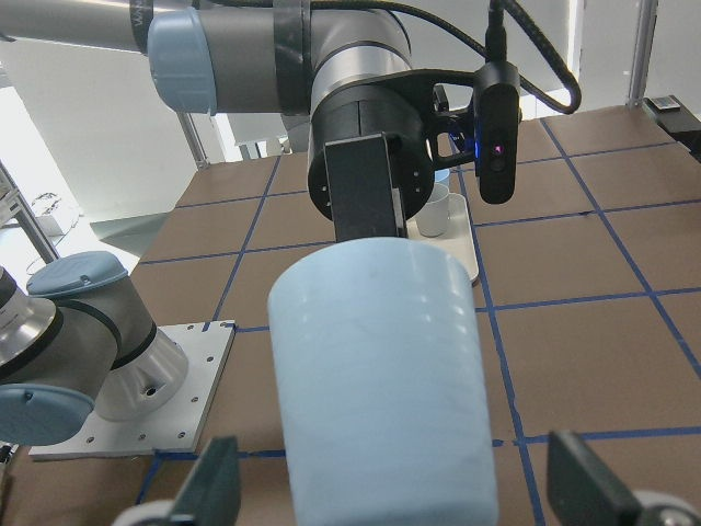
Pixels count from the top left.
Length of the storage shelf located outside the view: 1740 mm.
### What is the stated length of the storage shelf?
1740 mm

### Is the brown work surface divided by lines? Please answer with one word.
Yes

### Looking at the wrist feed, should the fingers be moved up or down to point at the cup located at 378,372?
Nudge it up.

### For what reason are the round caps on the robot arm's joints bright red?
The round caps are not red; they are a light greyish blue.

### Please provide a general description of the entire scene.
A robot arm extends over a brown work surface marked with a grid of blue lines, with a large pale cup at its end close to the camera. Behind it, smaller cups stand on a light tray, and the base of a robot arm is mounted on a white plate at the left. The dark fingers of the camera's own gripper are visible near the bottom of the view.

